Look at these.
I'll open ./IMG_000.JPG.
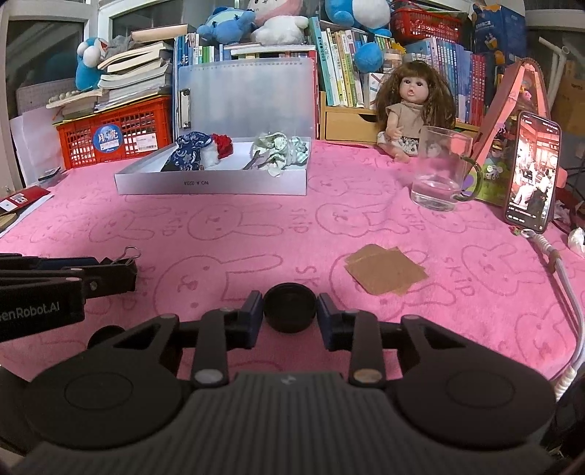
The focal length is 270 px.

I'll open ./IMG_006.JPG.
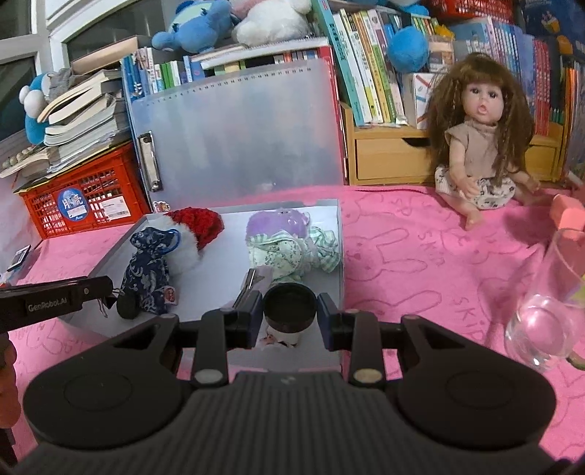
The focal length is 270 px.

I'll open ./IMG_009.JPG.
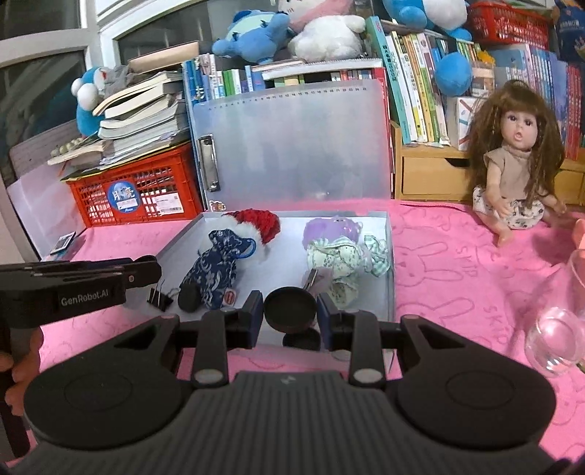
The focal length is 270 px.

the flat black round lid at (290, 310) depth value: 14.1cm
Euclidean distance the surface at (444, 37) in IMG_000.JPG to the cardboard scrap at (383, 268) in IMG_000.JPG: 75.1cm
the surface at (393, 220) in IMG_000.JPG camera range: 29.1cm
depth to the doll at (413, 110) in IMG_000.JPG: 51.1cm
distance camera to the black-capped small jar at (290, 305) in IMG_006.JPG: 14.0cm
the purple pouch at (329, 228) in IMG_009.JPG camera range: 34.2cm
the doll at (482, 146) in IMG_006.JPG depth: 30.6cm
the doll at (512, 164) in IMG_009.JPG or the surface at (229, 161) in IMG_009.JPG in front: the doll at (512, 164) in IMG_009.JPG
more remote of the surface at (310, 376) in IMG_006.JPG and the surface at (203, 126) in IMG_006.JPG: the surface at (203, 126) in IMG_006.JPG
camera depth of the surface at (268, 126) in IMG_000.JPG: 60.0cm
